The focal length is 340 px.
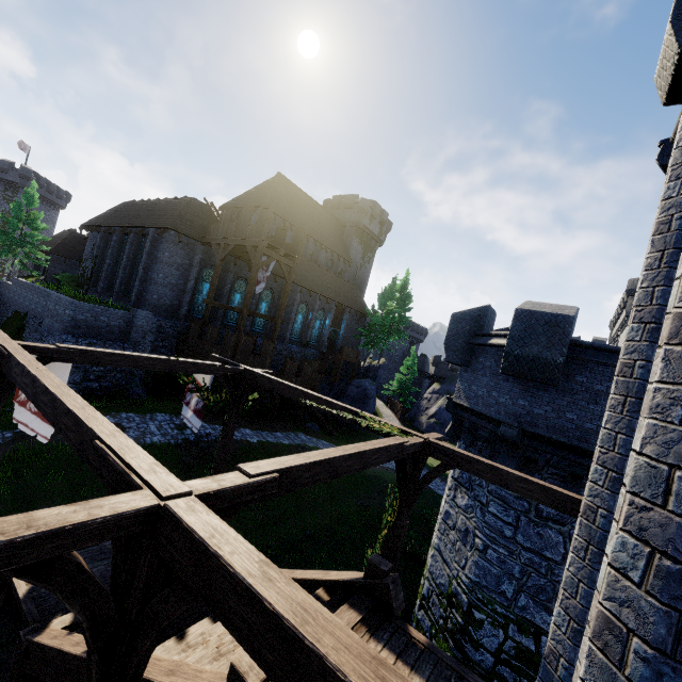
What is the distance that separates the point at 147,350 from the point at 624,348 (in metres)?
24.0

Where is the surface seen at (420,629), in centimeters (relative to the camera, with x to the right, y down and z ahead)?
(268, 974, 1152)

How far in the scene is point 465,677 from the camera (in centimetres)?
494

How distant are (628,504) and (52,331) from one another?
25301mm

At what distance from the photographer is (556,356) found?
845cm

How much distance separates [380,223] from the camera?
155 feet

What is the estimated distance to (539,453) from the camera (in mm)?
8883

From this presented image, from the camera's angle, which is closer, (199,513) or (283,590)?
(283,590)

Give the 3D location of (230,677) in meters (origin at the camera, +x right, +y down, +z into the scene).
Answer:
(-1.16, 3.55, 3.60)

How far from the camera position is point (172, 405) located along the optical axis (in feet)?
64.9

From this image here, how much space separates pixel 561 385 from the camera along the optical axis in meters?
8.76

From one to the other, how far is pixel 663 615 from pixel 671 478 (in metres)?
0.73

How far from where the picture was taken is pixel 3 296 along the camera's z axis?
89.7 ft

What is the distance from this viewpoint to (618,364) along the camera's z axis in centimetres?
461

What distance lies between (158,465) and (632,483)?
3640mm

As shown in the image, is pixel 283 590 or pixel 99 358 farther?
pixel 99 358

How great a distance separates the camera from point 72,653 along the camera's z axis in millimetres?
5309

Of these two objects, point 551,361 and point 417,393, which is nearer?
point 551,361

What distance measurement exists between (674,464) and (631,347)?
10.6 feet

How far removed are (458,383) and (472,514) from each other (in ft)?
13.8

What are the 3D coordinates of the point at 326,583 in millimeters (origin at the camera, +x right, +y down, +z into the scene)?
(-270, 4554, 6406)

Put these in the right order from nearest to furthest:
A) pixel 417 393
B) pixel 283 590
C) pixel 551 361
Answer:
pixel 283 590 → pixel 551 361 → pixel 417 393

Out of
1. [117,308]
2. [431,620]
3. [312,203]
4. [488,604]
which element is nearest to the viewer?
[488,604]
